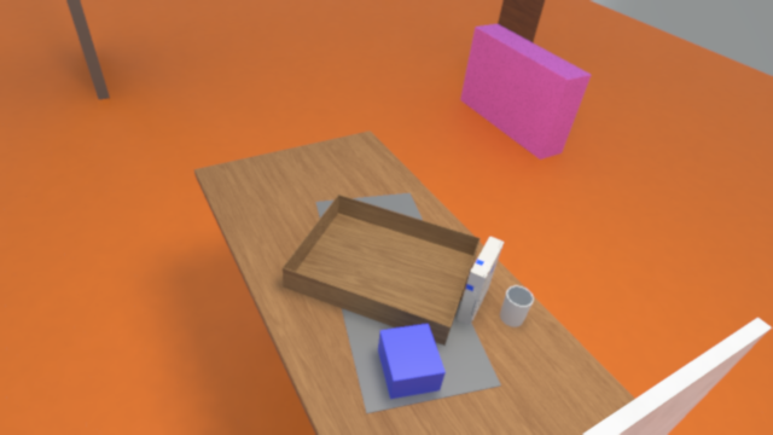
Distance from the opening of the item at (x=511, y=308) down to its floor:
7.1 cm
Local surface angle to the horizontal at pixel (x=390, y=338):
1°
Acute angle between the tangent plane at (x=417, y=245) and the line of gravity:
89°
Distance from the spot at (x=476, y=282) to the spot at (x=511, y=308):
12.5 cm
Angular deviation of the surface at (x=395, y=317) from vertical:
0°
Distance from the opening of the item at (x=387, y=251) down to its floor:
6.4 cm
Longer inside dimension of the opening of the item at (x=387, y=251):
38.1 cm
